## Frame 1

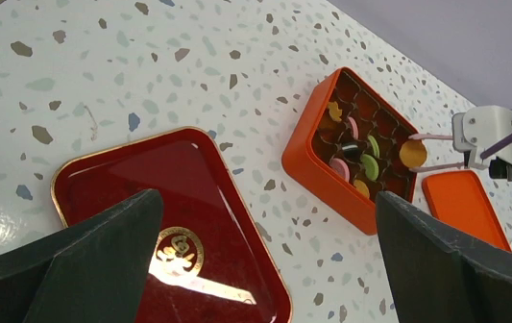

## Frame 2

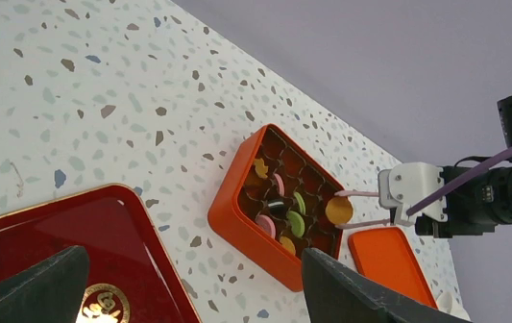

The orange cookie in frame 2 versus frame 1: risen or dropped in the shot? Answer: Dropped
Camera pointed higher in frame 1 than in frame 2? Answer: No
